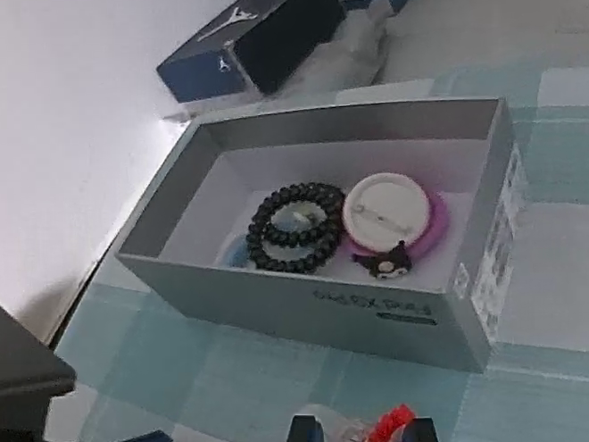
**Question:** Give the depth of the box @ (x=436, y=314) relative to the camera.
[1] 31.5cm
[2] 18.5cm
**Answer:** [2] 18.5cm

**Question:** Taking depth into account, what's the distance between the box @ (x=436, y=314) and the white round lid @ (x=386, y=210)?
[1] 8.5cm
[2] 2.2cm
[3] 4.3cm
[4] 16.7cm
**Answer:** [1] 8.5cm

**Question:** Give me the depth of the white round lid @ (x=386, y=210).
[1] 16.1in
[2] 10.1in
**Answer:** [2] 10.1in

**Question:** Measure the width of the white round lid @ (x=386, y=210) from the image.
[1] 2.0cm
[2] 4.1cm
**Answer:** [2] 4.1cm

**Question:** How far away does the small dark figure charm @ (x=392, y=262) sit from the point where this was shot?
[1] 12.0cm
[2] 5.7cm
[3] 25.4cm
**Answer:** [3] 25.4cm

